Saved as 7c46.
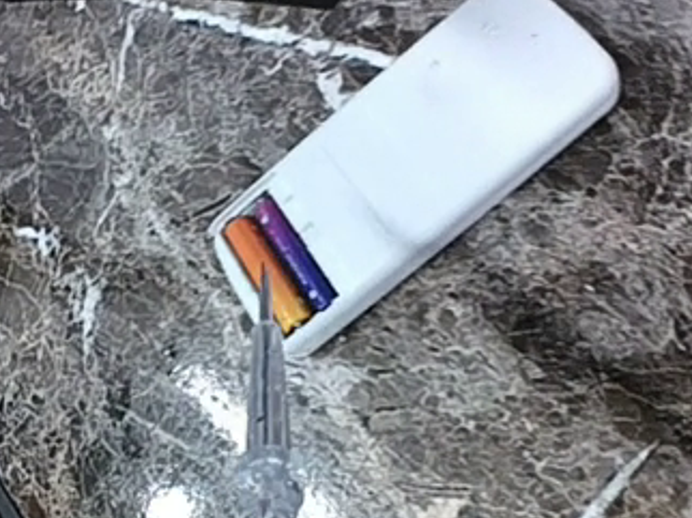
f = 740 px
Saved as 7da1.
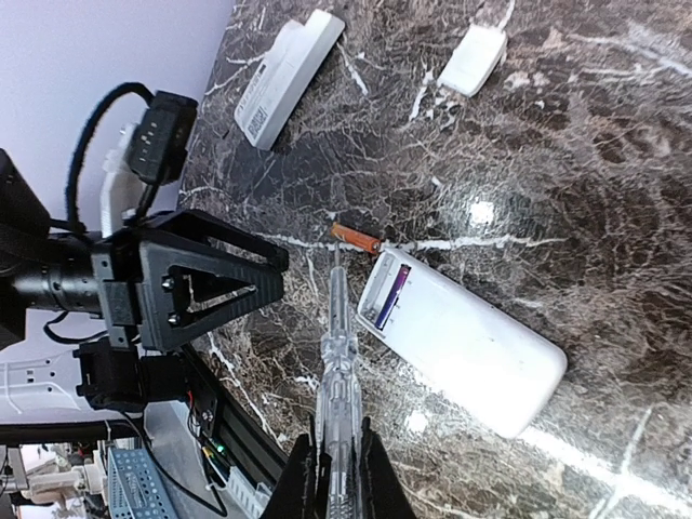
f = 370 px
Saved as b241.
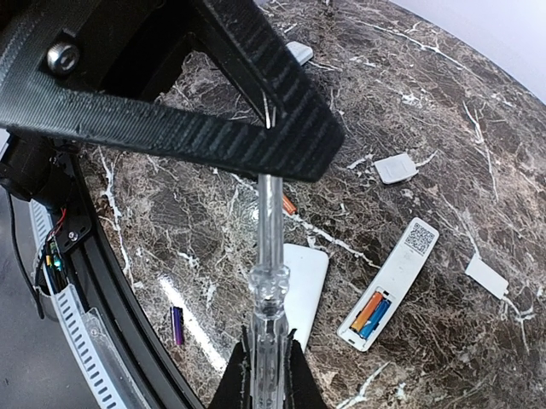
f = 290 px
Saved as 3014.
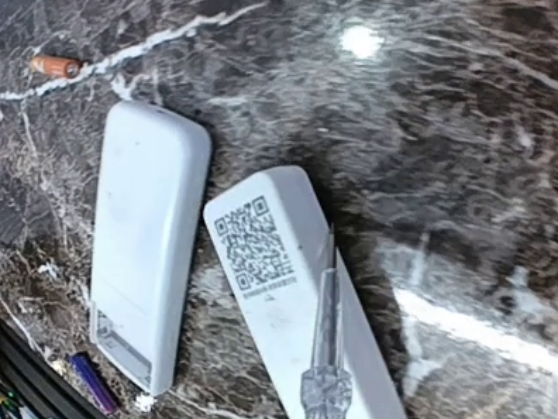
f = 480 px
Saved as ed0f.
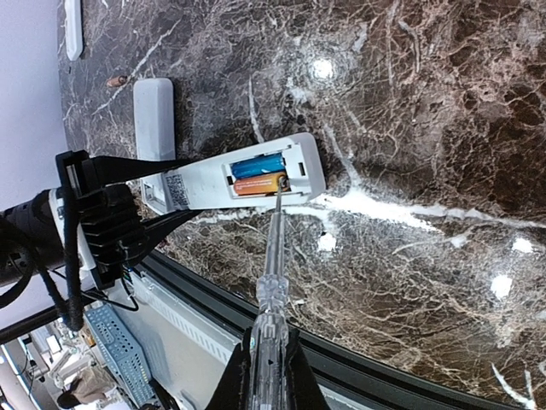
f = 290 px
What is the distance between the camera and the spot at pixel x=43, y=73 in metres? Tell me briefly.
Around 0.503 m.
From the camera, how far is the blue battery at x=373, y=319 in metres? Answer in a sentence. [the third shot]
That's 0.253 m.
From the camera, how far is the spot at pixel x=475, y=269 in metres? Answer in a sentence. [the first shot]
I'd say 0.214 m.
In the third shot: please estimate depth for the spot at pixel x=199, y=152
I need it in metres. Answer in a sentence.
It's roughly 0.064 m from the lens.
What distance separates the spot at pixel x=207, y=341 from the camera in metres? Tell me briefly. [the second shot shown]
0.432 m or so.
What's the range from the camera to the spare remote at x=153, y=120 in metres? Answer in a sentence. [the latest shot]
I'd estimate 0.230 m.
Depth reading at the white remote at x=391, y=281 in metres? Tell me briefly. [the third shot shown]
About 0.263 m from the camera.
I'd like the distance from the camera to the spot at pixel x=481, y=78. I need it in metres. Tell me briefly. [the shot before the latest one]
Depth: 0.124 m.
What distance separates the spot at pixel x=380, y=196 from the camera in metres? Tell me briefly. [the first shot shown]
About 0.211 m from the camera.
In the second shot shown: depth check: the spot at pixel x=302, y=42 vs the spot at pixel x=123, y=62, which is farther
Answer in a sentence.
It's the spot at pixel x=123, y=62.
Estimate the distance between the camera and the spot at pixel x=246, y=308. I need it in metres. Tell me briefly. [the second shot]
Approximately 0.199 m.
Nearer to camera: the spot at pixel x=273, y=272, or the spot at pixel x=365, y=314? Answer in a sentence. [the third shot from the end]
Pretty sure it's the spot at pixel x=273, y=272.
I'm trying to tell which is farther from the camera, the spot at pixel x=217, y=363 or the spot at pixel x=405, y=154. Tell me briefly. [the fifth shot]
The spot at pixel x=217, y=363.
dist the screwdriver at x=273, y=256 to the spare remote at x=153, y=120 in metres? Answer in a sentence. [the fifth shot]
It's about 0.181 m.
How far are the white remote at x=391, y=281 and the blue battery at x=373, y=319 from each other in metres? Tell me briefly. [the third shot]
Close to 0.041 m.
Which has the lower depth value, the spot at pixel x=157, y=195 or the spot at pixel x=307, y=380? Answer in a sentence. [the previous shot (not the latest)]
The spot at pixel x=307, y=380 is nearer the lens.
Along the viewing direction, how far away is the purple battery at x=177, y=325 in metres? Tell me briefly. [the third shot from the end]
0.290 m from the camera.
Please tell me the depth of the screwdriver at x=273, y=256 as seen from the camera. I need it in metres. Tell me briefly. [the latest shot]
About 0.108 m.
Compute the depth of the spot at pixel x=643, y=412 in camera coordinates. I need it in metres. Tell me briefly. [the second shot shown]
Maybe 0.124 m.
